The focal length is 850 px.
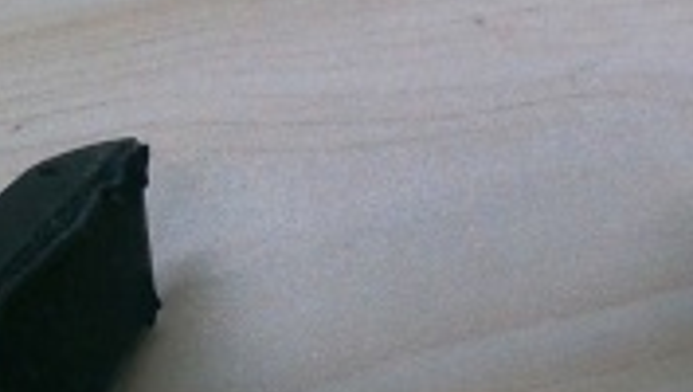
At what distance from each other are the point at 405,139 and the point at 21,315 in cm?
5.9

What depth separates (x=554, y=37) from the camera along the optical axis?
12.1cm

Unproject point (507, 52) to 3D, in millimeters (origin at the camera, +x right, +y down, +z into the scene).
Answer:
(23, -21, 120)

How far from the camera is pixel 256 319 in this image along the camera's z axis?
10.6cm

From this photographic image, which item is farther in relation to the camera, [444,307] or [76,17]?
[76,17]

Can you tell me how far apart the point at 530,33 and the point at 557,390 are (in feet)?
0.169

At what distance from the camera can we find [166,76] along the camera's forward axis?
0.400ft

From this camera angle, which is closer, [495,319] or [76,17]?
[495,319]

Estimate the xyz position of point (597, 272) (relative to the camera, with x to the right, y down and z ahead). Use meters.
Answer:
(0.032, 0.010, 0.106)

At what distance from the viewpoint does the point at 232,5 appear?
0.416 ft

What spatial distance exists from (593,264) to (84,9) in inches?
3.22

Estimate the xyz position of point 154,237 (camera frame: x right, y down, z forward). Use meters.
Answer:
(-0.024, 0.005, 0.111)

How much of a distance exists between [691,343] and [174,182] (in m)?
0.069

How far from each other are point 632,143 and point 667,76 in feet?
0.041

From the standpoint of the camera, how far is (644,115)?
11.5 centimetres

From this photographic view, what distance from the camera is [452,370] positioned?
0.102 m

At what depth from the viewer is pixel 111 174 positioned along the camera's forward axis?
8.9 cm

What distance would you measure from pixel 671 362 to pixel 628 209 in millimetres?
20

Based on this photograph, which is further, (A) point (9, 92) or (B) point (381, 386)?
(A) point (9, 92)

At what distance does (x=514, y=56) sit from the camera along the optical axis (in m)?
0.120

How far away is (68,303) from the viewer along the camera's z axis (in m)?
0.078
